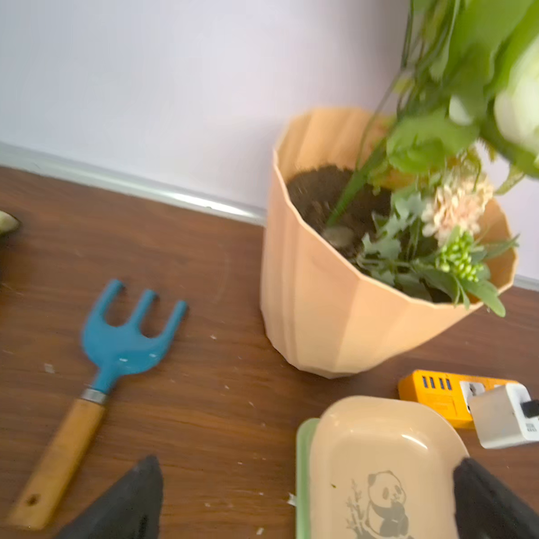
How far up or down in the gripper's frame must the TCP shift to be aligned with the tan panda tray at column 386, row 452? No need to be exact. 16 centimetres down
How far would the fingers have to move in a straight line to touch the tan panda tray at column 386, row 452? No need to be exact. 22 centimetres
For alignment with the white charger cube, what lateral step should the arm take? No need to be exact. 19 centimetres to the right
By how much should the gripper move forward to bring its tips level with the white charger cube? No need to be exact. 14 centimetres
